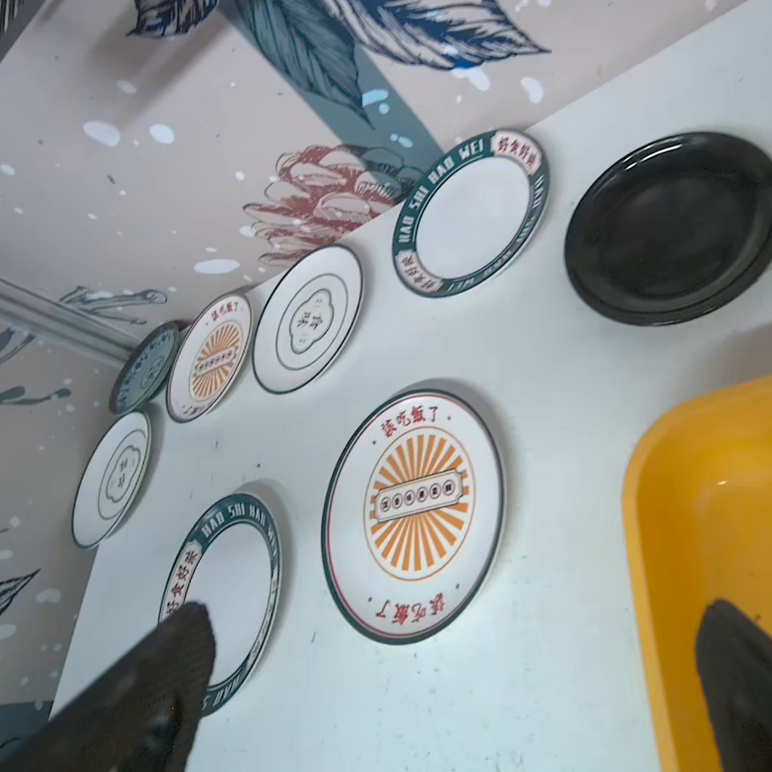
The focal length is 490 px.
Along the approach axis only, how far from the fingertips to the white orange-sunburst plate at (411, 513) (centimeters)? 23.8
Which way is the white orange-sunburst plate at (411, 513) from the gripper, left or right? left
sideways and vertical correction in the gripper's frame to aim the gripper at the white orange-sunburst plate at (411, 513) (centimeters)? 3.2 to the left / 20.8 down
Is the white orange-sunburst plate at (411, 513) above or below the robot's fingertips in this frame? above
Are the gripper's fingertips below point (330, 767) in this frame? no
